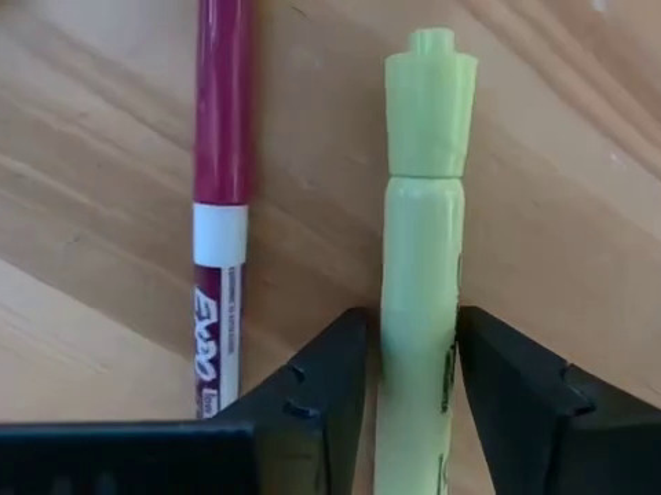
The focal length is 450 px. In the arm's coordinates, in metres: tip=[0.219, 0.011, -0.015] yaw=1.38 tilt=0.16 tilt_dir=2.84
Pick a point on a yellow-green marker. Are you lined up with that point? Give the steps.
Yellow-green marker: pixel (428, 73)
Where the gripper would land: (418, 323)
Error right in the image ≈ -0.001 m
Error up in the image ≈ 0.056 m
Image right, in the arm's axes = (cos(yaw), sin(yaw)) = (cos(1.38), sin(1.38)) = (0.190, 0.982)
Image up, in the arm's axes = (-sin(yaw), cos(yaw)) = (-0.982, 0.190)
Move = error right × image right + error up × image up = -0.001 × (0.190, 0.982) + 0.056 × (-0.982, 0.190) = (-0.055, 0.010) m
New position = tip + move = (0.219, 0.011) + (-0.055, 0.010) = (0.164, 0.021) m
Distance to move = √((-0.055)² + 0.010²) = 0.056 m
Lined up (within 0.02 m)? 0.056 ≥ 0.02, so no
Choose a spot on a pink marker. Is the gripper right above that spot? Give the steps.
Pink marker: pixel (223, 43)
Where the gripper would land: (418, 323)
Error right in the image ≈ -0.042 m
Error up in the image ≈ 0.062 m
Image right, in the arm's axes = (cos(yaw), sin(yaw)) = (cos(1.38), sin(1.38)) = (0.190, 0.982)
Image up, in the arm's axes = (-sin(yaw), cos(yaw)) = (-0.982, 0.190)
Move = error right × image right + error up × image up = -0.042 × (0.190, 0.982) + 0.062 × (-0.982, 0.190) = (-0.069, -0.029) m
New position = tip + move = (0.219, 0.011) + (-0.069, -0.029) = (0.150, -0.018) m
Distance to move = √((-0.069)² + (-0.029)²) = 0.075 m
Lined up (within 0.02 m)? 0.075 ≥ 0.02, so no
